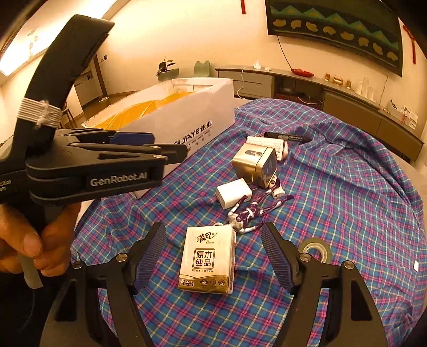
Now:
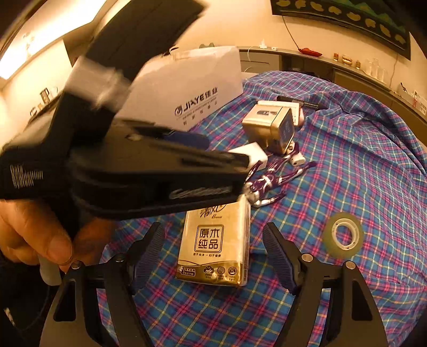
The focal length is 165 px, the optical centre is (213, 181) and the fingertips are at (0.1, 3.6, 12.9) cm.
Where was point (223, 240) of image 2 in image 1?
[214, 260]
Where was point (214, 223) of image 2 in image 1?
[207, 247]
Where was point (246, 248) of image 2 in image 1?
[232, 266]
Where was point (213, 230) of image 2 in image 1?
[207, 252]
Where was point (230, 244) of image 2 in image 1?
[220, 263]
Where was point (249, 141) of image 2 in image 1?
[237, 176]
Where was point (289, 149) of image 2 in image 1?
[271, 183]
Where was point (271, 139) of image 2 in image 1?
[255, 176]
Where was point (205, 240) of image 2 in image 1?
[200, 259]
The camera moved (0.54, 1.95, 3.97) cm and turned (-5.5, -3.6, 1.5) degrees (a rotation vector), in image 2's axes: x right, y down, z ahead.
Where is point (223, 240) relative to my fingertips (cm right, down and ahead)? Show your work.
Same point in image 1: (214, 260)
Lens distortion: small
Corrected for the turn = (214, 260) rotated by (5.5, 3.6, -1.5) degrees = (226, 241)
Disparity in x = 226 − 223 = 3 px, too small to triangulate
Depth by eye ≈ 11.5 cm
Right of the camera ≈ 0.7 cm
Down from the camera ≈ 4.4 cm
From the fingertips = (right, down, depth) − fingertips = (0.7, 4.4, 11.5) − (0.1, 3.6, 12.9) = (0.6, 0.8, -1.4) cm
If I closed now, would that point be between the fingertips? yes
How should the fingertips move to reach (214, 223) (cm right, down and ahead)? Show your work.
Same point in image 1: (207, 247)
Lens distortion: small
Corrected for the turn = (207, 247) rotated by (5.5, 3.6, -1.5) degrees = (219, 229)
Disparity in y = 229 − 223 = 6 px, too small to triangulate
Depth by eye ≈ 12.6 cm
Right of the camera = (x − centre x) × depth ÷ focal length = (214 − 213) × 12.6 ÷ 165 = 0.1 cm
Down from the camera = (y − centre y) × depth ÷ focal length = (223 − 181) × 12.6 ÷ 165 = 3.2 cm
From the fingertips = (right, down, depth) − fingertips = (0.1, 3.2, 12.6) − (0.1, 3.6, 12.9) = (0.0, -0.4, -0.3) cm
If I closed now, would that point be between the fingertips? yes
